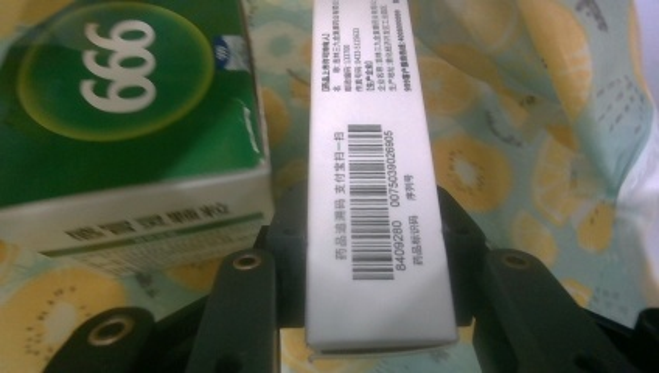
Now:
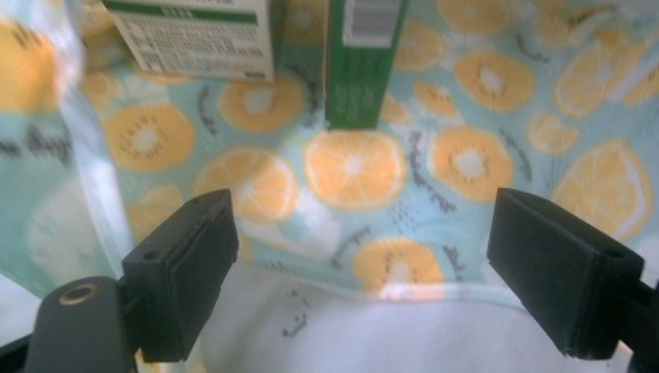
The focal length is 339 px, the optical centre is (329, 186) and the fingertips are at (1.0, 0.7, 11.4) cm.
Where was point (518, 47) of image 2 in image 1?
[489, 128]
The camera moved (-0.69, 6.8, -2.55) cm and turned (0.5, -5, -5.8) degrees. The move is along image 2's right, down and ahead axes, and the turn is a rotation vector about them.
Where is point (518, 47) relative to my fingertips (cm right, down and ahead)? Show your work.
Same point in image 1: (489, 128)
Lens distortion: small
Without the rotation = (489, 128) rotated by (-0.5, 5, 5.8) degrees = (532, 147)
Disparity in y = 147 - 47 = 100 px
Pixels from centre = 147 - 186 = -39 px
Depth = (focal length * move down - pixels from centre * move ahead) / disparity = (339 * 6.8 - (-39) * (-2.55)) / 100 = (2305.2 - 99.45) / 100 = 2205.75 / 100 = 22.1 cm
Right of the camera ≈ 12.4 cm
Down from the camera ≈ -9.2 cm
From the fingertips = (right, down, depth) - fingertips = (12.4, -9.2, 22.1) - (1.0, 0.7, 11.4) = (11.4, -9.9, 10.7) cm
Is that point where the fingertips would close? no
